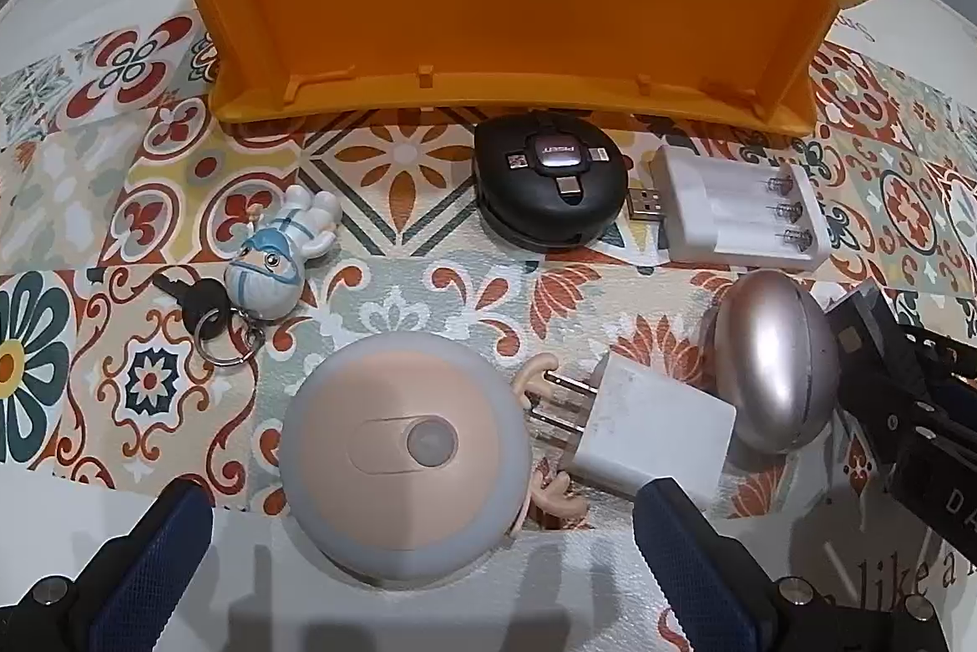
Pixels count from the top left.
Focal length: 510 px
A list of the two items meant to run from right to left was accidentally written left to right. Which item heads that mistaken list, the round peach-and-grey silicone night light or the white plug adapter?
the round peach-and-grey silicone night light
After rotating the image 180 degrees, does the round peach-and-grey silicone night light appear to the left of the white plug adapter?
no
